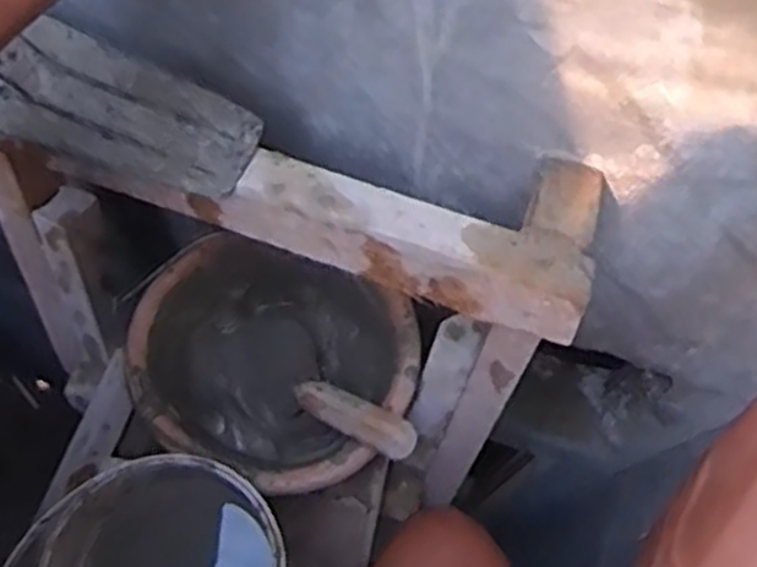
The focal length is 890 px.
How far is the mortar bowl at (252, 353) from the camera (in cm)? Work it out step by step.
Endpoints: (136, 305), (403, 413)
Real span ≈ 27.4 cm
Span in pixels = sqrt((403 - 136)^2 + (413 - 305)^2) = 288 px
Depth = focal length * real span / span in pixels = 890 * 27.4 / 288 = 84.7 cm
